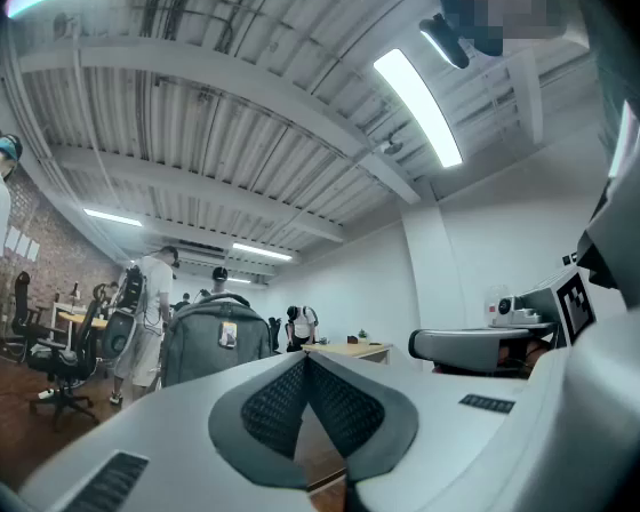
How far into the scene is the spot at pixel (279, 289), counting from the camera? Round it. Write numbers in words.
Five hundred twenty-one centimetres
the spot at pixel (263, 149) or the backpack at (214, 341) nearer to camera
The backpack at (214, 341)
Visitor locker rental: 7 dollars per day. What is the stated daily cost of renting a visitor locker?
7 dollars
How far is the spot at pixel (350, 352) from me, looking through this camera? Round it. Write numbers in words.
One hundred ninety-two centimetres
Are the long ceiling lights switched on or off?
Switched on
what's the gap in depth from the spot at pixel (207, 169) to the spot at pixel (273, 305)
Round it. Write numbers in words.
Three hundred thirty-four centimetres
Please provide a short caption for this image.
Gripper's view of a busy indoor workspace
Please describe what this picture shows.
A wide-angle view from a robotic gripper shows a workspace with a corrugated white ceiling, several people, office chairs, desks and a large grey backpack.
